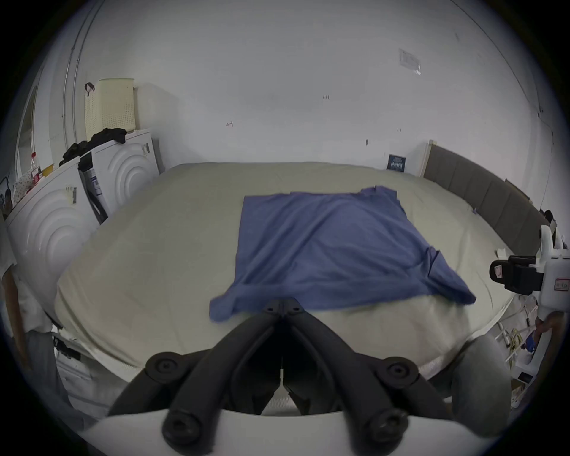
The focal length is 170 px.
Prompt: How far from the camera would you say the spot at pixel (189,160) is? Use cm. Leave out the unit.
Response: 109.7

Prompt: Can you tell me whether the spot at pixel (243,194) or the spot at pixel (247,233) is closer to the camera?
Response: spot at pixel (247,233)

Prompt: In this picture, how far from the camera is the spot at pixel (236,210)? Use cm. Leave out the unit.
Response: 52.5

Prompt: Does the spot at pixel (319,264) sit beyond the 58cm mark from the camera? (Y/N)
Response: N

